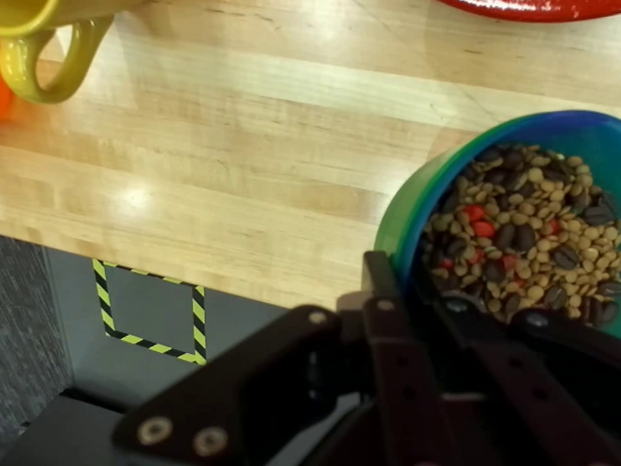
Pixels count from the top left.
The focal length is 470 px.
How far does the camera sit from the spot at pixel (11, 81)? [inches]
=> I'd estimate 9.6 inches.
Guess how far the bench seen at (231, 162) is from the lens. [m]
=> It's 0.348 metres away.
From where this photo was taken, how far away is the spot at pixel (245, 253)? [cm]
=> Close to 38.6 centimetres.
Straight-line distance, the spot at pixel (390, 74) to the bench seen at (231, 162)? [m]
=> Close to 0.130 metres.
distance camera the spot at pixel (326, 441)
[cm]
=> About 8.4 centimetres.
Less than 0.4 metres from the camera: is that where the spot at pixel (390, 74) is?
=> Yes
